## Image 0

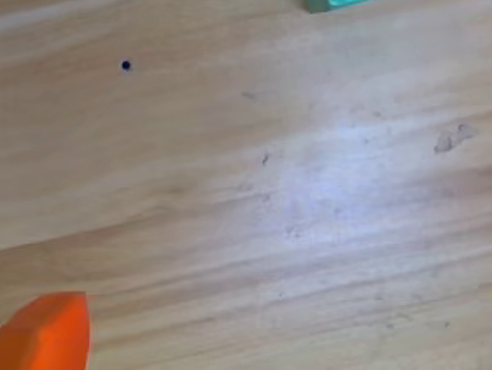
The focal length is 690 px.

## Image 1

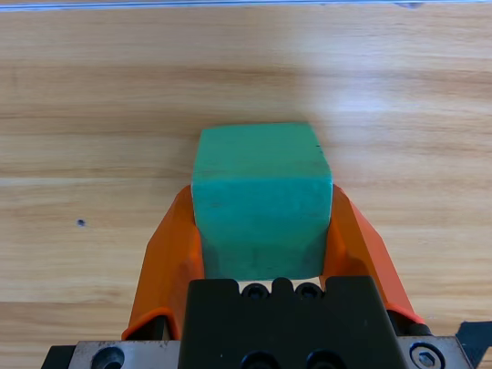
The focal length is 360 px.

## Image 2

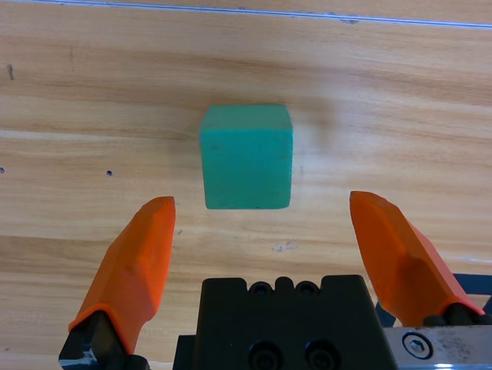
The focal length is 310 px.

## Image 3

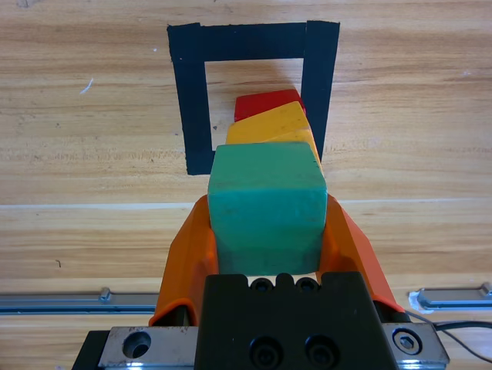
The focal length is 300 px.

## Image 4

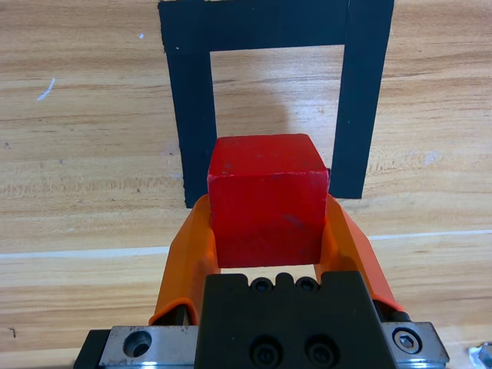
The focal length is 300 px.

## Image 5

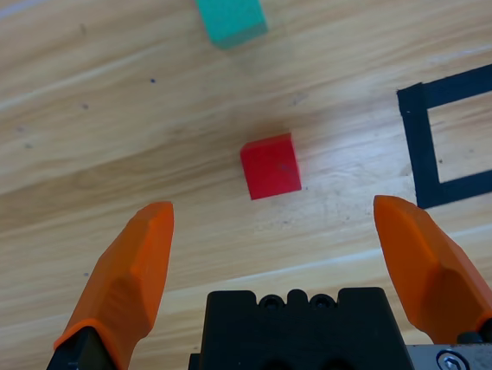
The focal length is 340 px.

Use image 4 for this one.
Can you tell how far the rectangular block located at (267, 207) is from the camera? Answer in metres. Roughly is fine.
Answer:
0.10 m.
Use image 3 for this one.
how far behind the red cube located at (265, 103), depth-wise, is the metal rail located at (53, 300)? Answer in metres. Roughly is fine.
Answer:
0.12 m.
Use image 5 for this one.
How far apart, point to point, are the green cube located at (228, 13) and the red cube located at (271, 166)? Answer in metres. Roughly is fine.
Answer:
0.11 m.
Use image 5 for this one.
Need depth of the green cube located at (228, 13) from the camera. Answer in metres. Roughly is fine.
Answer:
0.23 m.
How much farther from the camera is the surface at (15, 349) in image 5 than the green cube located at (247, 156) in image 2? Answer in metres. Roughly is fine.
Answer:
0.25 m.
